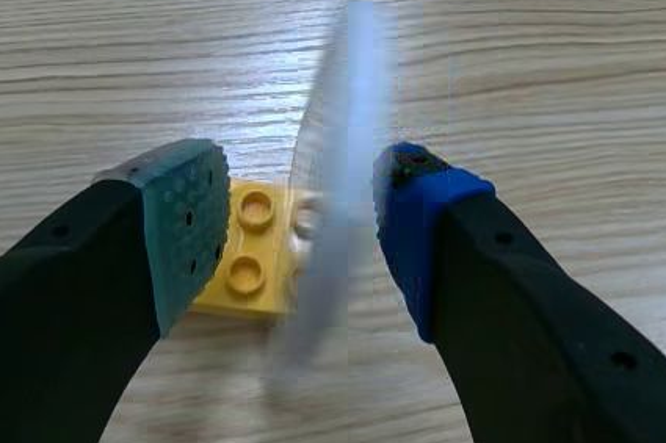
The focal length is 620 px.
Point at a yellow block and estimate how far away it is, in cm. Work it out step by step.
Location: (251, 285)
Opposite edges: (241, 317), (257, 182)
Apparent span = √((257 - 241)² + (317 - 182)²) = 136 px
Real span ≈ 3.6 cm
Distance from the camera = focal length · real span / apparent span = 620 · 3.6 / 136 = 16.4 cm
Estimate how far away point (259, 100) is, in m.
0.199
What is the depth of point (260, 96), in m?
0.200
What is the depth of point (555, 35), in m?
0.232
